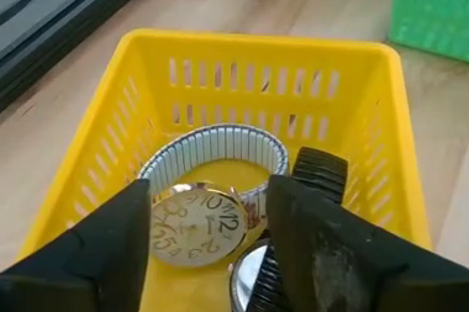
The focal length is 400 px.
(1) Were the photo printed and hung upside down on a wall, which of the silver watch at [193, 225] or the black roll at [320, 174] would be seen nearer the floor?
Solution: the black roll
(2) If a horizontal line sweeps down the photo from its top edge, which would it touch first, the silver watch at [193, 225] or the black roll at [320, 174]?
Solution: the black roll
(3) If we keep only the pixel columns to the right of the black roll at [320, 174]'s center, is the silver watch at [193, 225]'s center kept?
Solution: no
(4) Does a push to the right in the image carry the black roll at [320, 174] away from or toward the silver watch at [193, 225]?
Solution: away from
